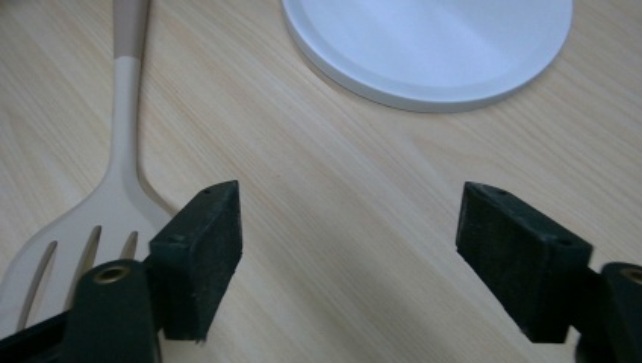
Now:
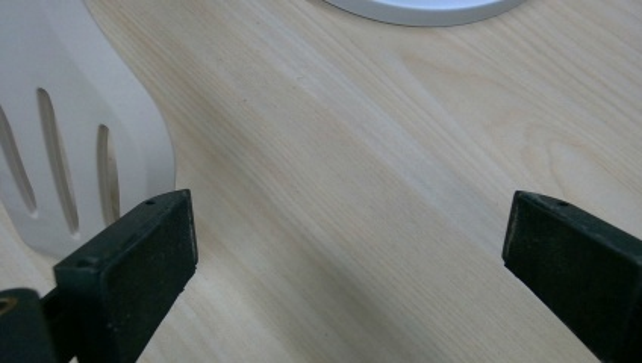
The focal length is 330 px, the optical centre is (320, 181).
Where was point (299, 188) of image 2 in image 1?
[323, 255]
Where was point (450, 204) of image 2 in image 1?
[455, 273]
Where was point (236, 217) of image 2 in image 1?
[270, 280]
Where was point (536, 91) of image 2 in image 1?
[530, 172]
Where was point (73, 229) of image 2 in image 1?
hidden
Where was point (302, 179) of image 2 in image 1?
[326, 247]
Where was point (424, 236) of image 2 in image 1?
[432, 302]
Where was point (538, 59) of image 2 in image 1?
[532, 143]
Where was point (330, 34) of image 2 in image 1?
[352, 118]
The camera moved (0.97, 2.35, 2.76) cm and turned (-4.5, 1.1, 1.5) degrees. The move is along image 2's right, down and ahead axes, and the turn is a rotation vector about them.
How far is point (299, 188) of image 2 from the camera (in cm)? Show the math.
Match in image 1: (323, 255)
Lens distortion: small
Corrected for the turn = (323, 255) rotated by (4.5, -1.1, -1.5) degrees = (318, 228)
Shift in y = 228 − 188 = 40 px
Pixels from centre = 228 − 181 = 47 px
Depth = (focal length × move down − pixels from centre × move ahead) / shift = (330 × 2.35 − 47 × 2.76) / 40 = (775.5 − 129.72) / 40 = 645.78 / 40 = 16.1 cm
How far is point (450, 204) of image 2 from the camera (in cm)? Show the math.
Match in image 1: (455, 273)
Lens distortion: small
Corrected for the turn = (455, 273) rotated by (4.5, -1.1, -1.5) degrees = (447, 242)
Shift in y = 242 − 204 = 38 px
Pixels from centre = 242 − 181 = 61 px
Depth = (focal length × move down − pixels from centre × move ahead) / shift = (330 × 2.35 − 61 × 2.76) / 38 = (775.5 − 168.36) / 38 = 607.14 / 38 = 16.0 cm
